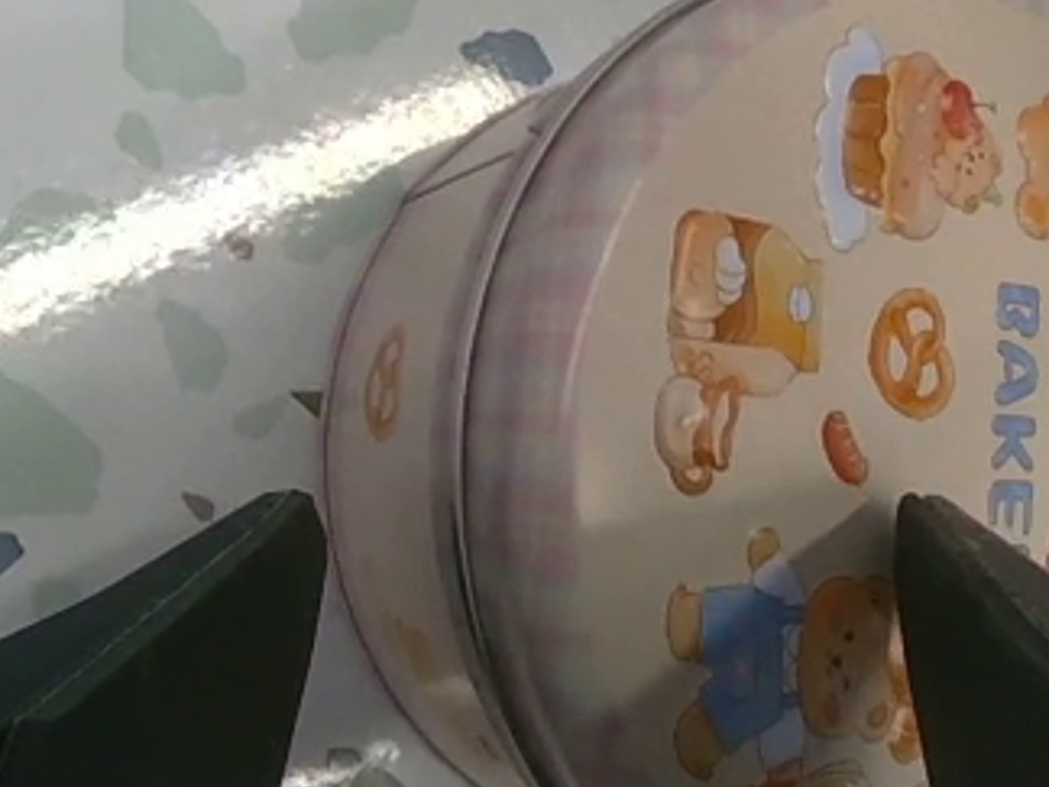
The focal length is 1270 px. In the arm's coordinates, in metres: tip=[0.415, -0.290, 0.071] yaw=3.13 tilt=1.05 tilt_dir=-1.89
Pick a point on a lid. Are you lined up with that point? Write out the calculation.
Lid: at (833, 260)
Where the gripper would land, going straight down: (601, 519)
Gap right in the picture ~ 0.023 m
Gap up in the picture ~ 0.030 m
Picture right, in the arm's axes = (cos(yaw), sin(yaw)) = (cos(3.13), sin(3.13)) = (-1.000, 0.012)
Picture up, in the arm's axes = (-sin(yaw), cos(yaw)) = (-0.012, -1.000)
Move = gap right * picture right + gap up * picture up = 0.023 * (-1.000, 0.012) + 0.030 * (-0.012, -1.000) = (-0.023, -0.030) m
Target = tip + move = (0.415, -0.290) + (-0.023, -0.030) = (0.392, -0.320) m
Length of the move = sqrt((-0.023)**2 + (-0.030)**2) = 0.038 m
Lined up (within 0.02 m)? 0.038 >= 0.02, so no
